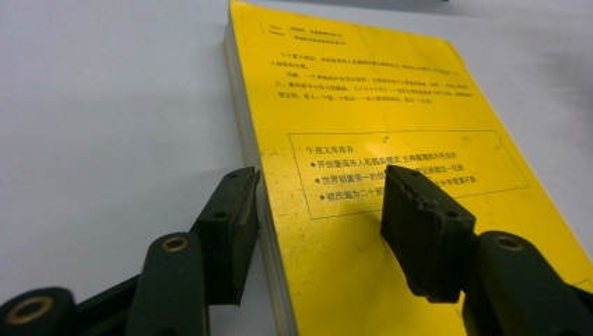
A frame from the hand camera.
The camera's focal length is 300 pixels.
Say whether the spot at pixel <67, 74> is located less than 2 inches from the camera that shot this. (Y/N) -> N
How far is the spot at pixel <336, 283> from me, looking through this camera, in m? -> 0.081 meters
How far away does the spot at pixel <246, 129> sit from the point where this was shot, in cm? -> 10.8 centimeters
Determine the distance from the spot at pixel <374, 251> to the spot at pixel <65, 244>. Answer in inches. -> 3.6 inches
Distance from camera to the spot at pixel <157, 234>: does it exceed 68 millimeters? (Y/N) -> Y
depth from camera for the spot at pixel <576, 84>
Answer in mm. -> 267 millimeters
